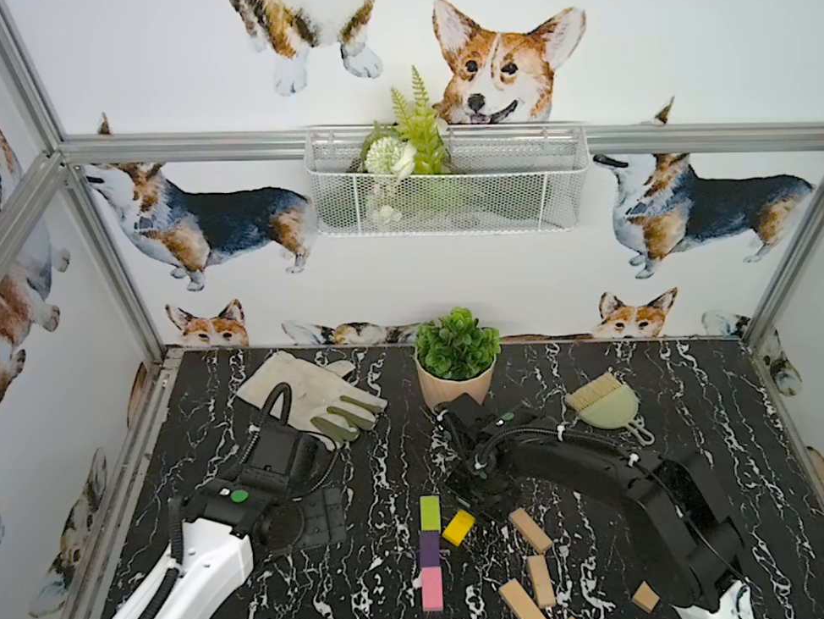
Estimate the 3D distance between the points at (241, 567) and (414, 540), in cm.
44.7
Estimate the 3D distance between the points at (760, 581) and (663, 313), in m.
0.534
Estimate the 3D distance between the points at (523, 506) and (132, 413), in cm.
75.3
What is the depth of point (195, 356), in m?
1.243
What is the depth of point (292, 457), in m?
0.657
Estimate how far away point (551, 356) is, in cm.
122.9
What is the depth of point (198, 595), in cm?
50.4
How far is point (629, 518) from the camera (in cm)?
57.1
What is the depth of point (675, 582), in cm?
57.6
